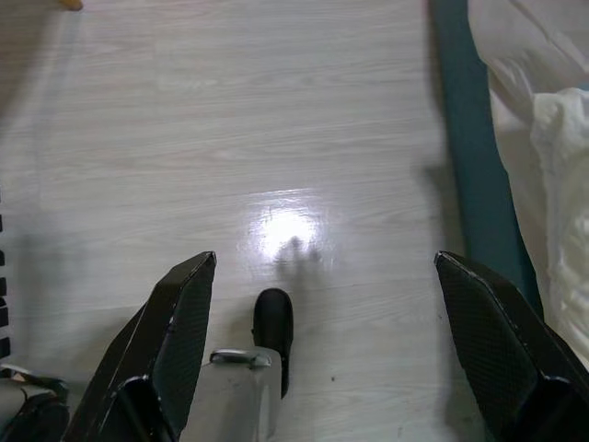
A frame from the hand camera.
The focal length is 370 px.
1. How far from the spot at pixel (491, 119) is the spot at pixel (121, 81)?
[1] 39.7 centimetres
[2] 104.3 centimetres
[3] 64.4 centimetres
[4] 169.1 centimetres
[3] 64.4 centimetres
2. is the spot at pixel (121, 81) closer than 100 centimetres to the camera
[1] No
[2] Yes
[2] Yes
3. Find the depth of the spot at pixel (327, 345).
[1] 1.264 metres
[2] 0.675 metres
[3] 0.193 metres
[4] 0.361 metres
[2] 0.675 metres
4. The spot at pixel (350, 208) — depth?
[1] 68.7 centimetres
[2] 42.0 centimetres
[1] 68.7 centimetres
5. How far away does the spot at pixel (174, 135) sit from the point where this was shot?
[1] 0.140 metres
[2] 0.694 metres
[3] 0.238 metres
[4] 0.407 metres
[2] 0.694 metres
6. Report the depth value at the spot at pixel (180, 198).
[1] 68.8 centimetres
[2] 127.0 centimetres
[1] 68.8 centimetres
